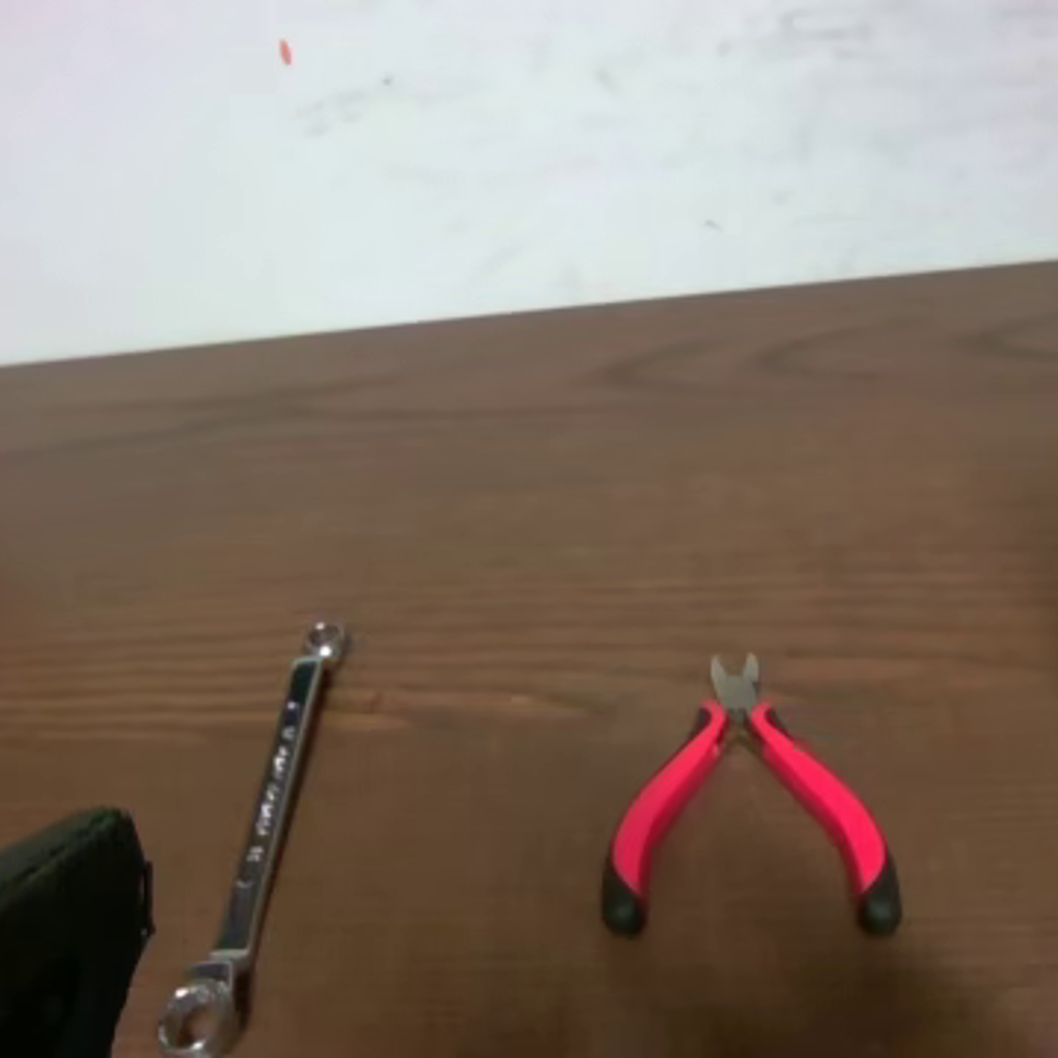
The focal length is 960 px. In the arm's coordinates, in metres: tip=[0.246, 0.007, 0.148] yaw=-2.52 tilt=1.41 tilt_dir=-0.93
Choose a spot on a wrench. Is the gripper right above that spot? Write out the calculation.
Wrench: at (204, 1015)
Spot straight below the gripper: below the image
Offset right in the image: about -0.125 m
Offset up in the image: about 0.071 m
Image right, in the arm's axes = (cos(yaw), sin(yaw)) = (cos(-2.52), sin(-2.52)) = (-0.813, -0.582)
Image up, in the arm's axes = (-sin(yaw), cos(yaw)) = (0.582, -0.813)
Move = offset right * image right + offset up * image up = -0.125 * (-0.813, -0.582) + 0.071 * (0.582, -0.813) = (0.143, 0.015) m
New position = tip + move = (0.246, 0.007) + (0.143, 0.015) = (0.389, 0.022) m
Distance to move = sqrt(0.143^2 + 0.015^2) = 0.144 m
Lined up (within 0.02 m)? 0.144 >= 0.02, so no
